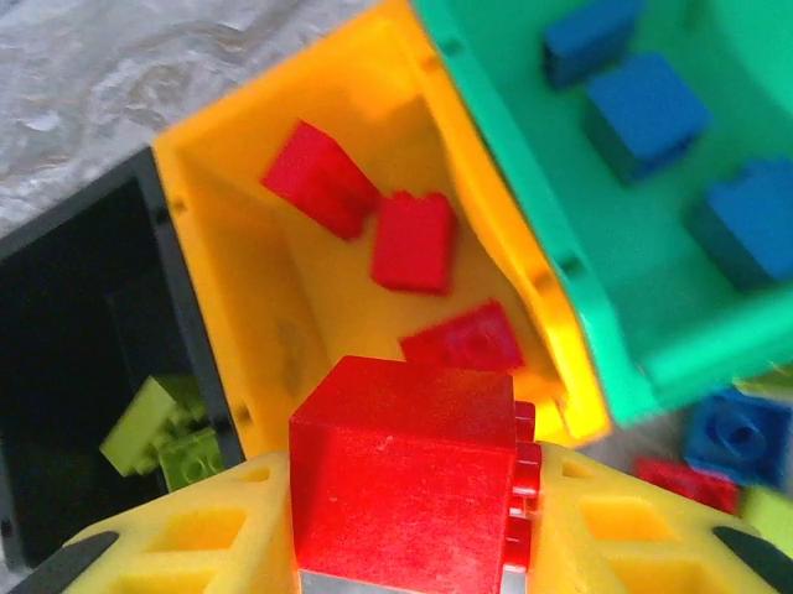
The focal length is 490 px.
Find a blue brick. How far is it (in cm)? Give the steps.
Location: (739, 433)
Opposite edges: (732, 479), (747, 397)
Apparent size = √((747 − 732)² + (479 − 397)²) = 83 px
Actual size ≈ 3.1 cm
Distance from the camera = focal length × actual size / apparent size = 490 × 3.1 / 83 = 18.3 cm
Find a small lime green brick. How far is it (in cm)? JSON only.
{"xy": [766, 507], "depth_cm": 16.9}
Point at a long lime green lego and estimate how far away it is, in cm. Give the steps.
Location: (164, 408)
Opposite edges: (132, 402), (171, 439)
Apparent size = √((171 − 132)² + (439 − 402)²) = 54 px
Actual size ≈ 2.7 cm
Distance from the camera = focal length × actual size / apparent size = 490 × 2.7 / 54 = 24.5 cm
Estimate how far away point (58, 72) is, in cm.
33.5
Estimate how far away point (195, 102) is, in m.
0.30
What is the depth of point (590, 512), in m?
0.07
